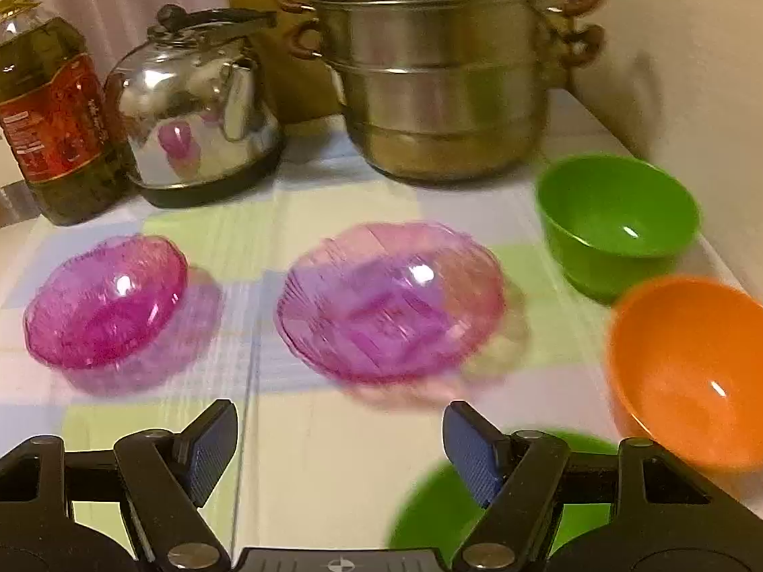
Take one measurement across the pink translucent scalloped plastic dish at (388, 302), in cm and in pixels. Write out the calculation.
Real size ~ 18.4 cm
Opposite edges: (277, 305), (504, 301)
Size in the image = sqrt((504 - 277)**2 + (305 - 301)**2) = 227 px
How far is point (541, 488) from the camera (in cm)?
7.2
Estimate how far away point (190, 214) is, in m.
0.63
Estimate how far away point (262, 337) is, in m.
0.45
